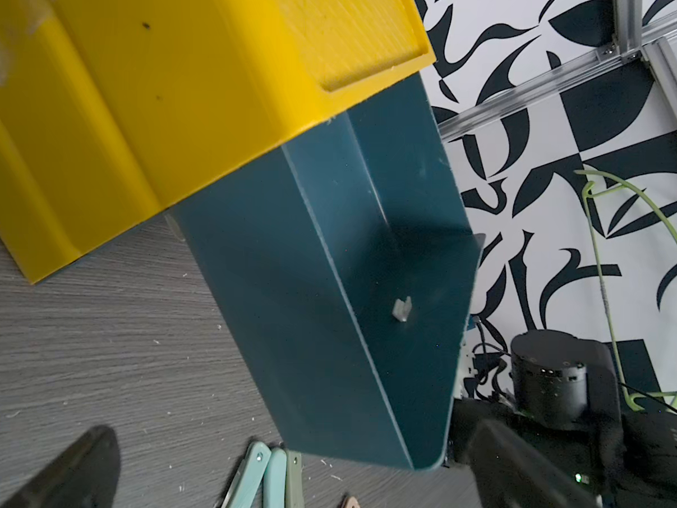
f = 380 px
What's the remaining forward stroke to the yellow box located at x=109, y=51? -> Looks like 74 mm.
